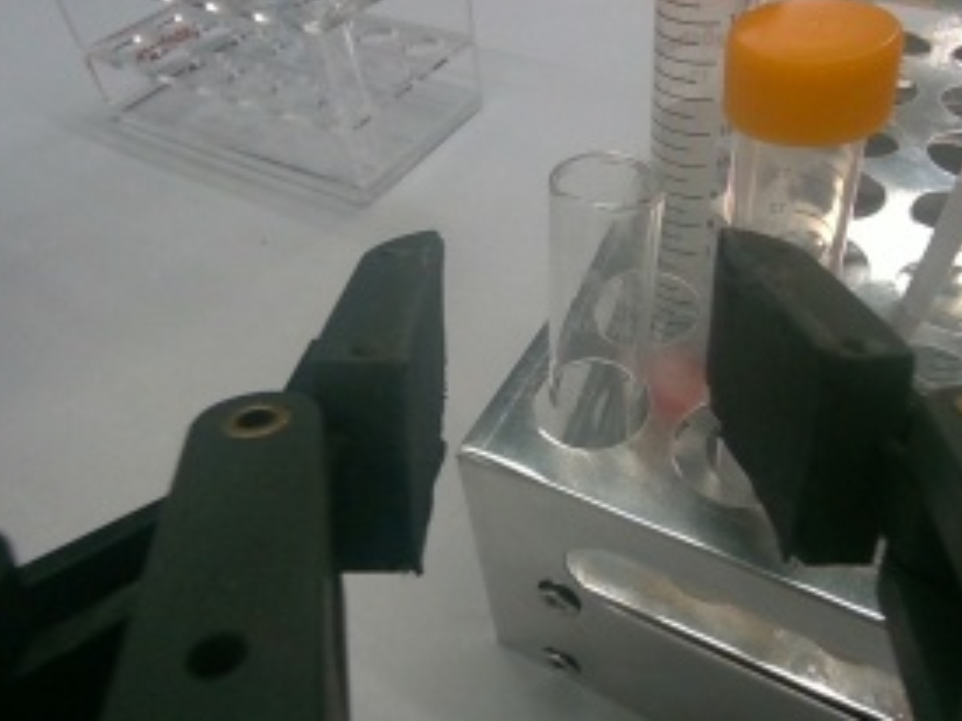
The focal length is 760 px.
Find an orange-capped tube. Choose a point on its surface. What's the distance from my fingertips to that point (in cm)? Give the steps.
Where the fingertips would meet: at (584, 345), depth: about 11.2 cm
Orange-capped tube: at (816, 47), depth: about 8.9 cm
Forward = object depth - fingertip depth = 8.9 - 11.2 = -2.3 cm
Right of the fingertips: about 2.6 cm
Down from the fingertips: about -3.6 cm
Total distance = sqrt(forward^2 + right^2 + down^2) = sqrt((-2.3)^2 + 2.6^2 + (-3.6)^2) = 5.0 cm
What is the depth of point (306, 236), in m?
0.278
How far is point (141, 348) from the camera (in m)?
0.240
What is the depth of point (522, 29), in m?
0.388
